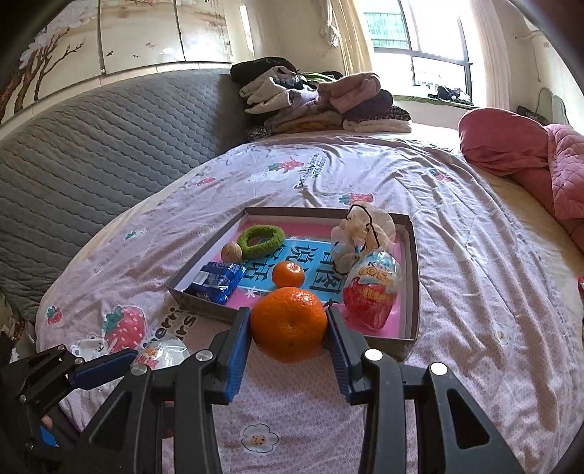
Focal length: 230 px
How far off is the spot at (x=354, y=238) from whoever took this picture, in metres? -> 0.288 metres
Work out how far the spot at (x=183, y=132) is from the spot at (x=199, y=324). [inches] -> 39.1 inches
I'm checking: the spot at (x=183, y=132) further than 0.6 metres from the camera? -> yep
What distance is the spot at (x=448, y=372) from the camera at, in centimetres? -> 6.0 centimetres
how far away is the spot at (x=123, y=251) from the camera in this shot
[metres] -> 0.420 metres
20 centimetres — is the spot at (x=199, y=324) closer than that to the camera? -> nope
